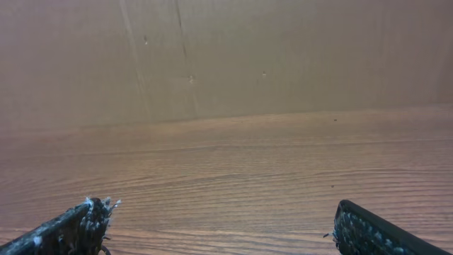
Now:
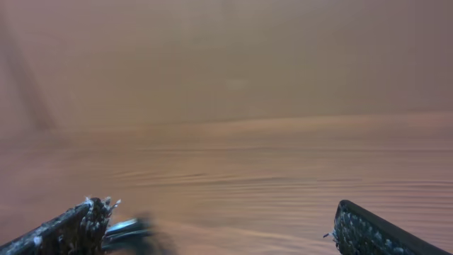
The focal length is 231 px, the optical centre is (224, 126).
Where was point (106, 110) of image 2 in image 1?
[37, 112]
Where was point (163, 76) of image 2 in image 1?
[104, 75]
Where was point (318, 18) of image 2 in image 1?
[259, 22]
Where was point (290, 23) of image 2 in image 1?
[233, 26]
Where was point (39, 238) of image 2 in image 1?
on the gripper
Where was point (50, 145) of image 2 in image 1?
out of view
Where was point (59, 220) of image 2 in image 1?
on the gripper
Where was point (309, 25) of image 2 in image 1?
[251, 29]
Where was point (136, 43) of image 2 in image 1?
[71, 38]
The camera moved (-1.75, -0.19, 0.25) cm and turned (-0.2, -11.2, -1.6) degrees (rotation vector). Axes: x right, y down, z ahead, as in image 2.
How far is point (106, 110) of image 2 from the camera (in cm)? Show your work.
Same point in image 1: (37, 112)
Lens distortion: small
Without the rotation = (37, 112) rotated by (0.2, 11.2, 1.6) degrees = (103, 109)
Shift in x = 103 - 106 = -3 px, too small to triangulate
Depth by eye: about 81.3 cm
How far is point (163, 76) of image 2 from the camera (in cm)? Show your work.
Same point in image 1: (104, 75)
Lens distortion: small
Without the rotation = (104, 75) rotated by (0.2, 11.2, 1.6) degrees = (158, 76)
Shift in x = 158 - 163 = -5 px, too small to triangulate
Depth by eye: about 68.4 cm
